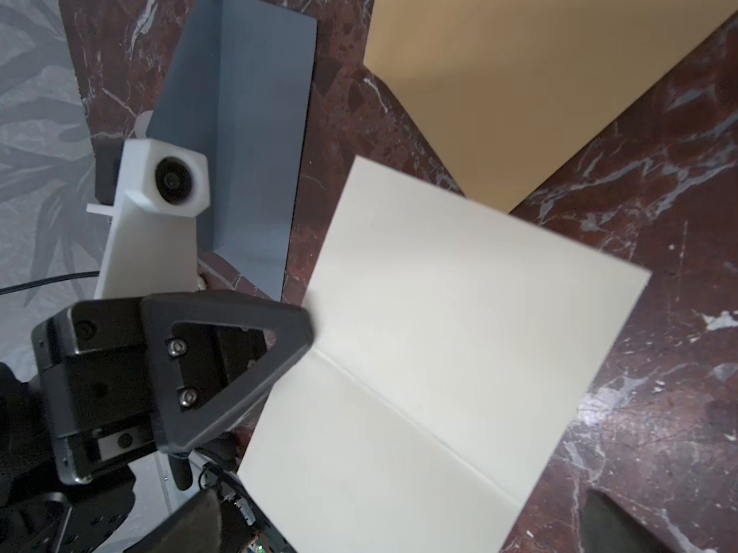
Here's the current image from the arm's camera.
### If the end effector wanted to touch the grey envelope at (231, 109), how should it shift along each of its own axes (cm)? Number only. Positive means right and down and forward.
[-14.9, -8.4, 29.3]

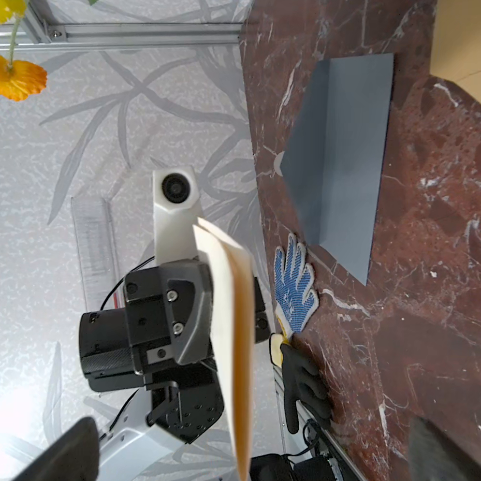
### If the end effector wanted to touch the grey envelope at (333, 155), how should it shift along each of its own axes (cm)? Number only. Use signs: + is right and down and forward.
[9.8, -0.2, 33.7]

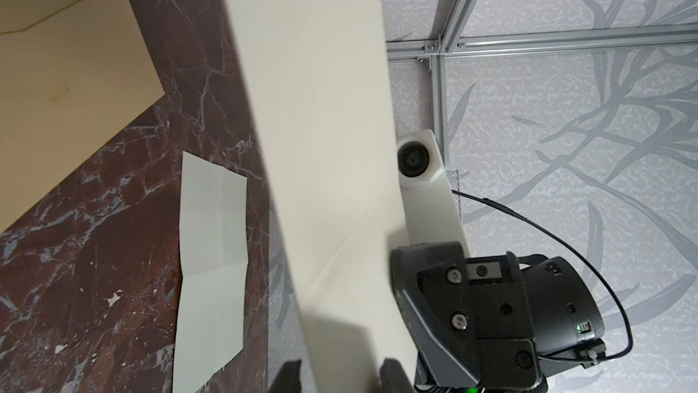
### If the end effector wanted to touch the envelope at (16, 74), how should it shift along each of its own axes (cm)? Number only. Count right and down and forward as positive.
[-19.6, -5.7, 14.3]

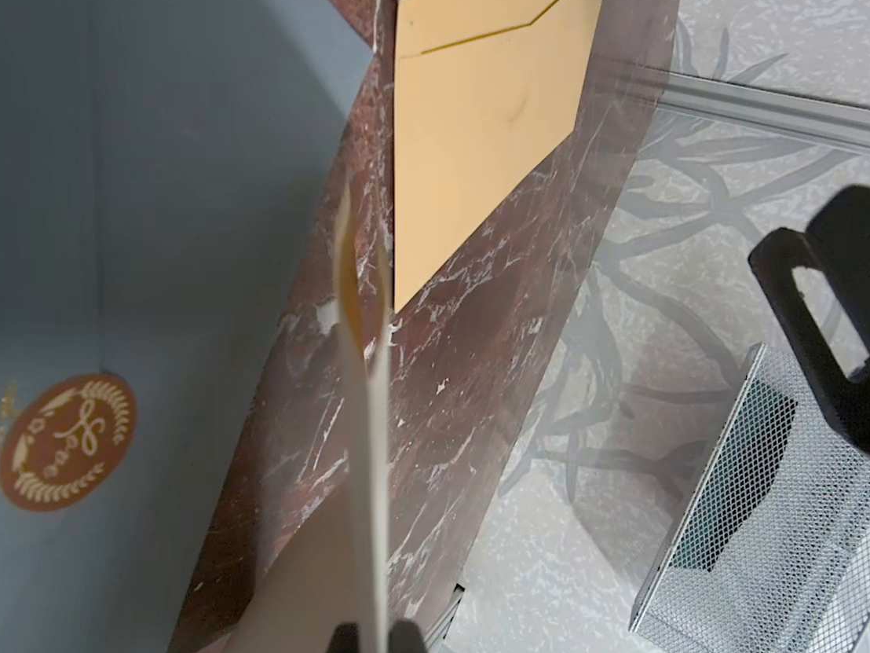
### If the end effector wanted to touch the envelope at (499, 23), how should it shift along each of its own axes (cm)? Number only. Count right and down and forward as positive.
[5.0, -10.2, 18.5]

